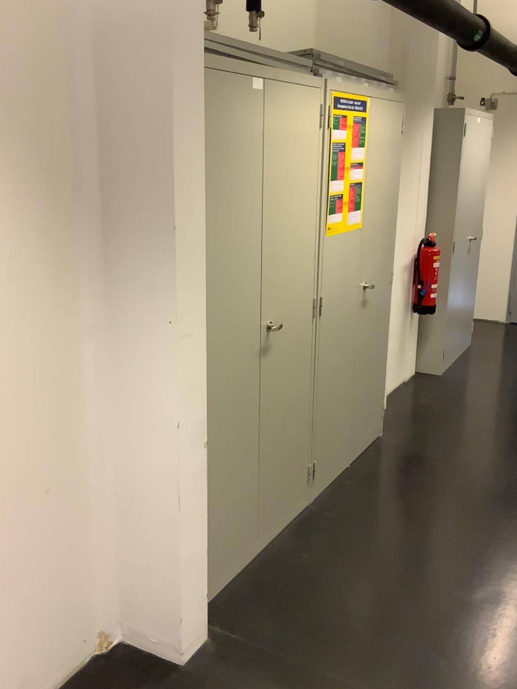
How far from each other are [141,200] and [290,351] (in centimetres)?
119

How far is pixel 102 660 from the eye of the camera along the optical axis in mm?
2295

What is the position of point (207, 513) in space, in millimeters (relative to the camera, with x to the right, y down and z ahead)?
(-180, 596, 2491)

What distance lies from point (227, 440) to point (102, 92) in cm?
128

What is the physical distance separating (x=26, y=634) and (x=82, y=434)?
0.60m

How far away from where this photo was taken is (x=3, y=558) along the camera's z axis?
192cm

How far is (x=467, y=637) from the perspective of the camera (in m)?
2.42

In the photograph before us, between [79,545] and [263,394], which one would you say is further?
[263,394]

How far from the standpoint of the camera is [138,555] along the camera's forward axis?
7.33 feet

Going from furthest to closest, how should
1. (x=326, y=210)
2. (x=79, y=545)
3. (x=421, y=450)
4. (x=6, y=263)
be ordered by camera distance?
(x=421, y=450)
(x=326, y=210)
(x=79, y=545)
(x=6, y=263)

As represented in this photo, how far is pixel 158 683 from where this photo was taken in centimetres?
220

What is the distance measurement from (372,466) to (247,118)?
2.05 m

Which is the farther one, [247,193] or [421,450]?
[421,450]

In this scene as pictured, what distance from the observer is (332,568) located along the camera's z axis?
2803 millimetres

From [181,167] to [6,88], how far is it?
1.63ft

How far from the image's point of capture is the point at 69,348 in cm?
204

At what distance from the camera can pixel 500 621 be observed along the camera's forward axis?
251cm

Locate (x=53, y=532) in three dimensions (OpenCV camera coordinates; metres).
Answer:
(-0.61, 0.56, 2.09)

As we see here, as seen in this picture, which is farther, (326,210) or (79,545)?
(326,210)

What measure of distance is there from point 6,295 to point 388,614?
1.72 meters

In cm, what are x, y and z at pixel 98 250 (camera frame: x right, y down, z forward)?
(-47, -28, 205)

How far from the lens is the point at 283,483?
3067 millimetres

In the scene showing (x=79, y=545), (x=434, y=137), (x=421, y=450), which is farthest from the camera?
(x=434, y=137)
